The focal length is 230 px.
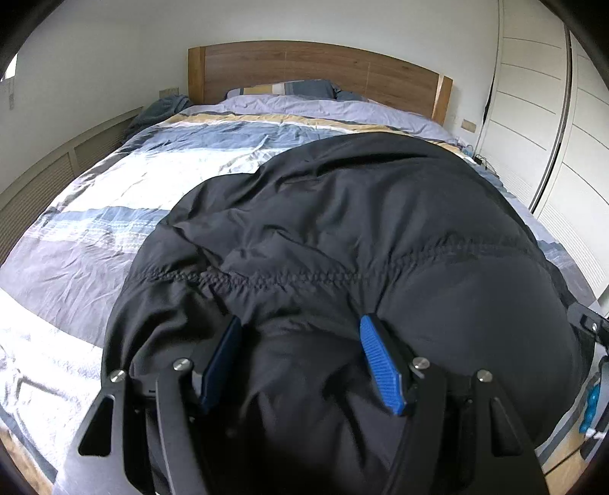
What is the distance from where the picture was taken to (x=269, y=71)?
1127mm

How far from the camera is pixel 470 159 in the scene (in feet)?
3.005

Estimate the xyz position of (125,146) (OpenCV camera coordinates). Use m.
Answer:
(-0.636, -0.393, 0.587)

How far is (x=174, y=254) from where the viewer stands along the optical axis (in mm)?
154

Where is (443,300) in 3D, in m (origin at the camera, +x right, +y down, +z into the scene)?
(0.077, 0.024, 0.111)

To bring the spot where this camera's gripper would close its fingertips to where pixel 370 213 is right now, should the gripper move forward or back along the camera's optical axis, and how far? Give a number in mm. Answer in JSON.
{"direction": "forward", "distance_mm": 23}

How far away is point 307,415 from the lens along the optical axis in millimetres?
86

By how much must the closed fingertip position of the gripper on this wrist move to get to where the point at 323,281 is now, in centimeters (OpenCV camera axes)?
(1.2, -2.0, 0.7)

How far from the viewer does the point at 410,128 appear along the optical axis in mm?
1068

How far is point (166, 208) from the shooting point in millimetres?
342

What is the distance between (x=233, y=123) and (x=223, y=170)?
50.1 centimetres

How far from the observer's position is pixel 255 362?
0.105 metres

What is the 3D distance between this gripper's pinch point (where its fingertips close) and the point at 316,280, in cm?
2.3

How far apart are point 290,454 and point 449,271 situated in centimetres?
12.9

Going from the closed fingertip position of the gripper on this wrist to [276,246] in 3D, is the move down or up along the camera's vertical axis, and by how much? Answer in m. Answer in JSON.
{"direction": "up", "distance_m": 0.041}

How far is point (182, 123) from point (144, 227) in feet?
2.728

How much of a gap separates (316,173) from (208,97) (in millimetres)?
1538

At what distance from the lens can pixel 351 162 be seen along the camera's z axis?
185mm

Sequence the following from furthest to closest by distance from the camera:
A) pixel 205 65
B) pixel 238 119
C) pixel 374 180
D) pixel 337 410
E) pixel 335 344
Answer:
pixel 205 65
pixel 238 119
pixel 374 180
pixel 335 344
pixel 337 410

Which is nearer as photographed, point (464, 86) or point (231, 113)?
point (231, 113)

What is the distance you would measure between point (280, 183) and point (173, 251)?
0.103 metres

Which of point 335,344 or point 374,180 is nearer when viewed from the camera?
point 335,344

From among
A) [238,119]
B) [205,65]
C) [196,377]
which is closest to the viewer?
[196,377]

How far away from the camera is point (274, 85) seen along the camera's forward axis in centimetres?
115.1

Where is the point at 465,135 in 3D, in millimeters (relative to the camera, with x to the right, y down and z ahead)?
(1376, -1025, 1439)

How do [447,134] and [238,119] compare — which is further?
[447,134]

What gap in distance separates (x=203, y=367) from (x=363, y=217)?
0.129 m
